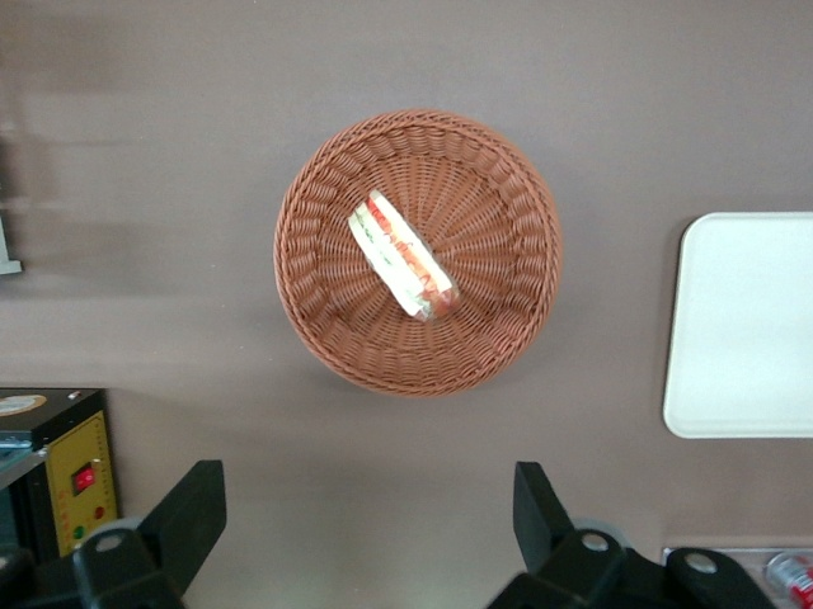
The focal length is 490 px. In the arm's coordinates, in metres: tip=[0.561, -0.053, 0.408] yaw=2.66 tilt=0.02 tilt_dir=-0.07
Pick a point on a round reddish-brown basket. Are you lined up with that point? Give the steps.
Round reddish-brown basket: pixel (507, 229)
Spot straight below the gripper: (402, 295)
Gap right in the image ~ 0.115 m
Gap up in the image ~ 0.074 m
Image right, in the arm's axes = (cos(yaw), sin(yaw)) = (cos(2.66), sin(2.66)) = (-0.886, 0.463)
Image up, in the arm's axes = (-sin(yaw), cos(yaw)) = (-0.463, -0.886)
Move = gap right * image right + gap up * image up = 0.115 * (-0.886, 0.463) + 0.074 * (-0.463, -0.886) = (-0.136, -0.012) m
Goal = tip + move = (0.561, -0.053) + (-0.136, -0.012) = (0.425, -0.065) m
Distance to move = sqrt((-0.136)**2 + (-0.012)**2) = 0.137 m
Lined up (within 0.02 m)? 0.137 >= 0.02, so no
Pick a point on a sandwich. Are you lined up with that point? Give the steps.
Sandwich: pixel (403, 255)
Spot straight below the gripper: (402, 295)
Gap right in the image ~ 0.004 m
Gap up in the image ~ 0.052 m
Image right, in the arm's axes = (cos(yaw), sin(yaw)) = (cos(2.66), sin(2.66)) = (-0.886, 0.463)
Image up, in the arm's axes = (-sin(yaw), cos(yaw)) = (-0.463, -0.886)
Move = gap right * image right + gap up * image up = 0.004 * (-0.886, 0.463) + 0.052 * (-0.463, -0.886) = (-0.028, -0.044) m
Goal = tip + move = (0.561, -0.053) + (-0.028, -0.044) = (0.533, -0.097) m
Distance to move = sqrt((-0.028)**2 + (-0.044)**2) = 0.052 m
Lined up (within 0.02 m)? 0.052 >= 0.02, so no
